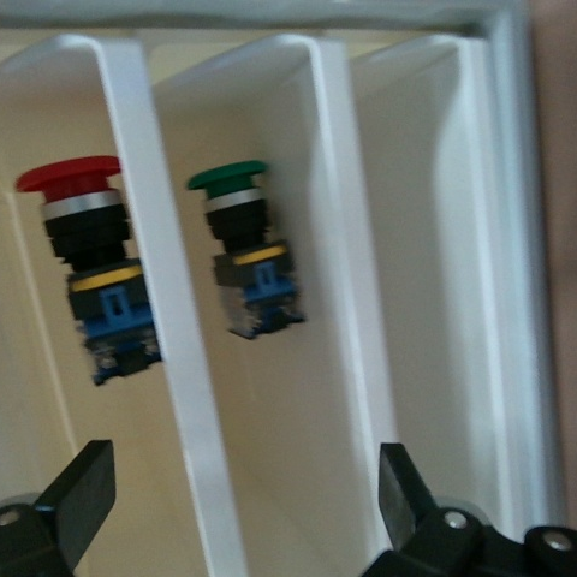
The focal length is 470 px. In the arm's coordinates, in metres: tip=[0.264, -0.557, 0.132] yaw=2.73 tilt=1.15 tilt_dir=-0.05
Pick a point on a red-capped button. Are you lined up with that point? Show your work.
Red-capped button: at (89, 230)
Going straight down, the gripper lands at: (355, 429)
Offset right in the picture ≈ -0.054 m
Offset up in the picture ≈ 0.078 m
Picture right, in the arm's axes = (cos(yaw), sin(yaw)) = (cos(2.73), sin(2.73)) = (-0.916, 0.400)
Picture up, in the arm's axes = (-sin(yaw), cos(yaw)) = (-0.400, -0.916)
Move = offset right × picture right + offset up × picture up = -0.054 × (-0.916, 0.400) + 0.078 × (-0.400, -0.916) = (0.018, -0.093) m
Target = tip + move = (0.264, -0.557) + (0.018, -0.093) = (0.282, -0.650) m
Length of the move = √(0.018² + (-0.093)²) = 0.095 m
Lined up (within 0.02 m)? 0.095 ≥ 0.02, so no
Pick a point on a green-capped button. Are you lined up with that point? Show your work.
Green-capped button: at (245, 241)
Going straight down, the gripper lands at: (355, 429)
Offset right in the picture ≈ -0.070 m
Offset up in the picture ≈ 0.060 m
Picture right, in the arm's axes = (cos(yaw), sin(yaw)) = (cos(2.73), sin(2.73)) = (-0.916, 0.400)
Picture up, in the arm's axes = (-sin(yaw), cos(yaw)) = (-0.400, -0.916)
Move = offset right × picture right + offset up × picture up = -0.070 × (-0.916, 0.400) + 0.060 × (-0.400, -0.916) = (0.040, -0.083) m
Target = tip + move = (0.264, -0.557) + (0.040, -0.083) = (0.304, -0.640) m
Length of the move = √(0.040² + (-0.083)²) = 0.092 m
Lined up (within 0.02 m)? 0.092 ≥ 0.02, so no
